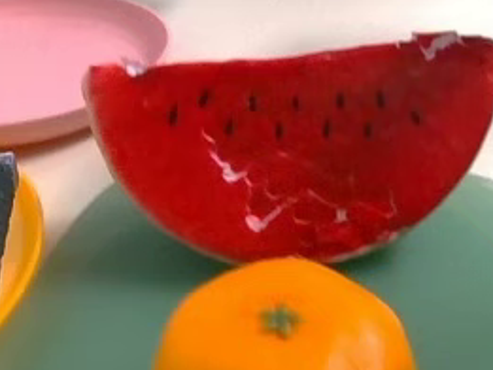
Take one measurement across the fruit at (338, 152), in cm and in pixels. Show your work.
Real size ≈ 13.5 cm
Edge pixels: (114, 174), (483, 138)
Apparent size = √((483 - 114)² + (174 - 138)²) = 371 px
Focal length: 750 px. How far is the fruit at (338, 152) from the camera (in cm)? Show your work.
Distance = focal length × real size / apparent size = 750 × 13.5 / 371 = 27.3 cm
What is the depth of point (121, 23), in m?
0.50
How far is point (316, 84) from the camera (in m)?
0.27
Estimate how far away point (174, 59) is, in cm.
47.9
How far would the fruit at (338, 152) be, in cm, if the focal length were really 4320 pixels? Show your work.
Distance = focal length × real size / apparent size = 4320 × 13.5 / 371 = 157.2 cm
